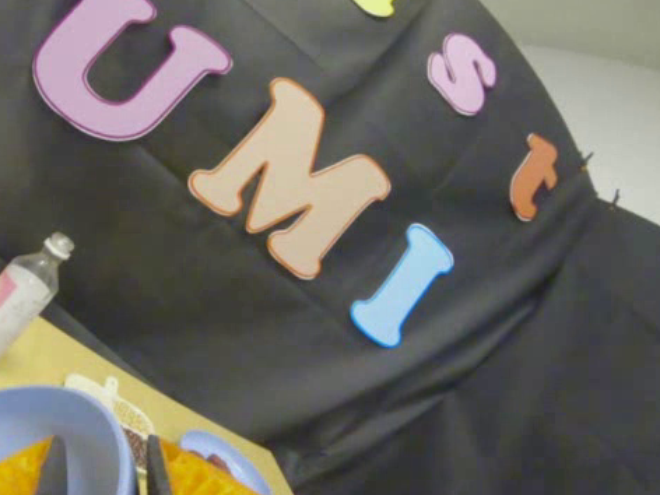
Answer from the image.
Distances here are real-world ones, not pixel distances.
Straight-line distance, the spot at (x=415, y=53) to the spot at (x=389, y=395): 0.88 metres.
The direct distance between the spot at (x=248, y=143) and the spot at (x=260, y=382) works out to 0.54 metres.
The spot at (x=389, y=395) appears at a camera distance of 1.05 metres.
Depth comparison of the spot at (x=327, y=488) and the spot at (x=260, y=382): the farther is the spot at (x=327, y=488).
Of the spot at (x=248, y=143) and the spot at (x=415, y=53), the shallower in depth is the spot at (x=248, y=143).
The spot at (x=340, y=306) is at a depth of 0.95 metres.
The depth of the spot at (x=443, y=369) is 1.11 metres.
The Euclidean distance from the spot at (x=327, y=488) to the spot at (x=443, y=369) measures 0.48 metres.
